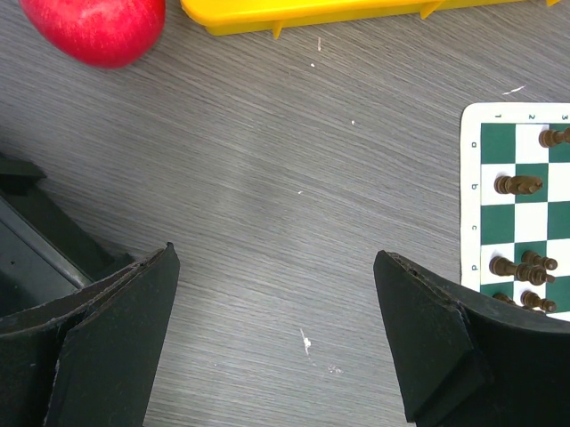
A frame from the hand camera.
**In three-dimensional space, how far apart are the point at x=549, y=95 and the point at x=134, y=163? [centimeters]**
around 36.9 cm

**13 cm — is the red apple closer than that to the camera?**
no

